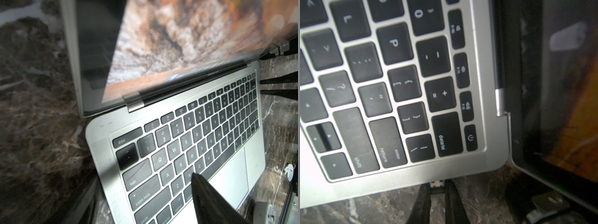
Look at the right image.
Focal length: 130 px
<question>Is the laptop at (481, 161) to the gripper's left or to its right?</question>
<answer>Pretty sure it's right.</answer>
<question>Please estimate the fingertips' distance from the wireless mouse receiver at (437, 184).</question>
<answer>6 millimeters in a straight line.</answer>
